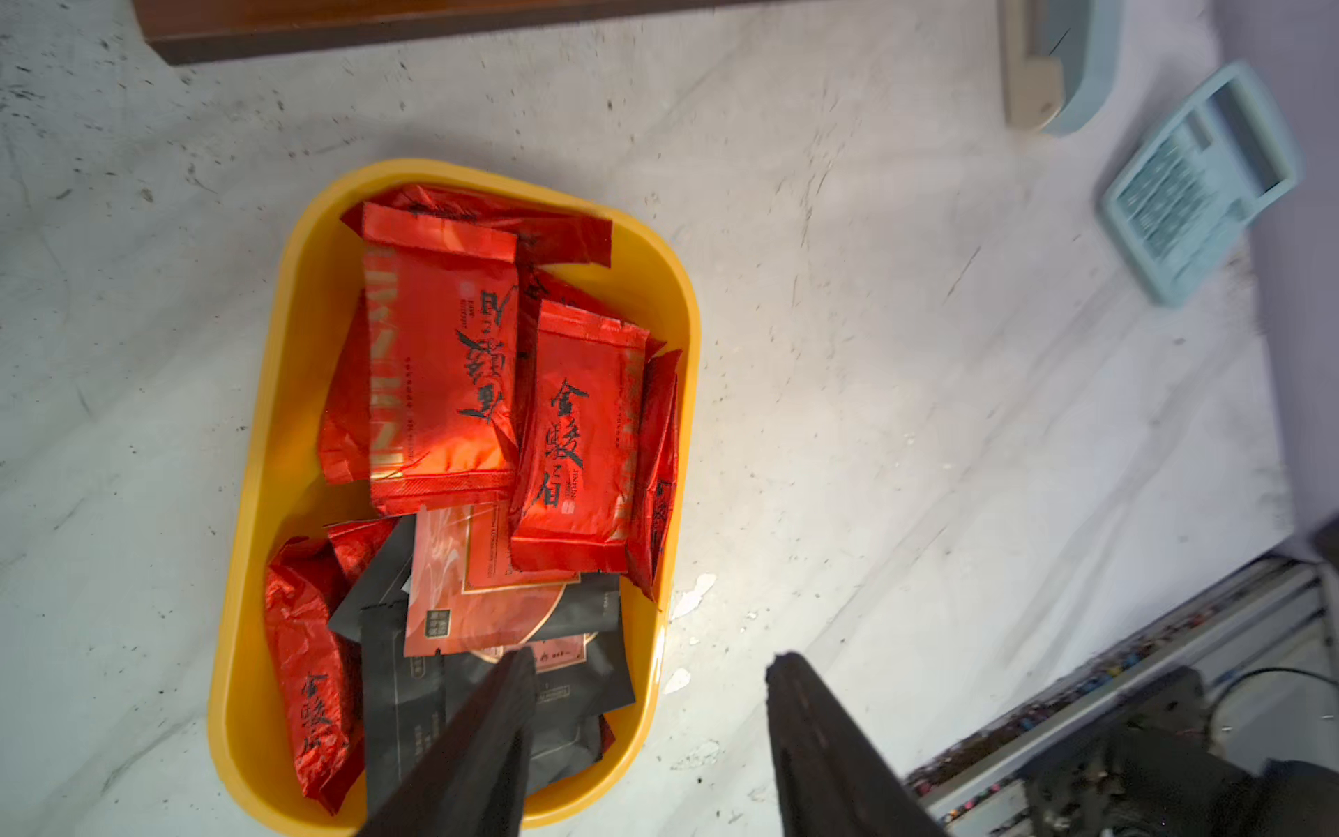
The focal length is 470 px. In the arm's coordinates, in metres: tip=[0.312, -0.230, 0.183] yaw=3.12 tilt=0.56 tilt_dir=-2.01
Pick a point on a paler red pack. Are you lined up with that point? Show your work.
Paler red pack: at (443, 291)
Going straight down, the gripper lands at: (593, 546)
Offset right in the picture ~ -0.059 m
Offset up in the picture ~ 0.097 m
Picture right, in the arm's axes = (cos(yaw), sin(yaw)) = (cos(3.12), sin(3.12)) = (-1.000, 0.022)
Picture up, in the arm's axes = (-sin(yaw), cos(yaw)) = (-0.022, -1.000)
Move = offset right * picture right + offset up * picture up = -0.059 * (-1.000, 0.022) + 0.097 * (-0.022, -1.000) = (0.057, -0.098) m
New position = tip + move = (0.312, -0.230) + (0.057, -0.098) = (0.369, -0.328) m
Length of the move = sqrt(0.057**2 + (-0.098)**2) = 0.113 m
Lined up (within 0.02 m)? 0.113 >= 0.02, so no
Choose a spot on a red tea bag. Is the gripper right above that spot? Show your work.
Red tea bag: at (579, 457)
Going straight down, the gripper lands at: (593, 546)
Offset right in the picture ~ -0.008 m
Offset up in the picture ~ 0.037 m
Picture right, in the arm's axes = (cos(yaw), sin(yaw)) = (cos(3.12), sin(3.12)) = (-1.000, 0.022)
Picture up, in the arm's axes = (-sin(yaw), cos(yaw)) = (-0.022, -1.000)
Move = offset right * picture right + offset up * picture up = -0.008 * (-1.000, 0.022) + 0.037 * (-0.022, -1.000) = (0.007, -0.037) m
New position = tip + move = (0.312, -0.230) + (0.007, -0.037) = (0.319, -0.267) m
Length of the move = sqrt(0.007**2 + (-0.037)**2) = 0.038 m
Lined up (within 0.02 m)? 0.038 >= 0.02, so no
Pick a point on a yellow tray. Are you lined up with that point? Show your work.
Yellow tray: at (290, 503)
Going straight down, the gripper lands at: (593, 546)
Offset right in the picture ~ -0.117 m
Offset up in the picture ~ 0.021 m
Picture right, in the arm's axes = (cos(yaw), sin(yaw)) = (cos(3.12), sin(3.12)) = (-1.000, 0.022)
Picture up, in the arm's axes = (-sin(yaw), cos(yaw)) = (-0.022, -1.000)
Move = offset right * picture right + offset up * picture up = -0.117 * (-1.000, 0.022) + 0.021 * (-0.022, -1.000) = (0.117, -0.024) m
New position = tip + move = (0.312, -0.230) + (0.117, -0.024) = (0.429, -0.254) m
Length of the move = sqrt(0.117**2 + (-0.024)**2) = 0.119 m
Lined up (within 0.02 m)? 0.119 >= 0.02, so no
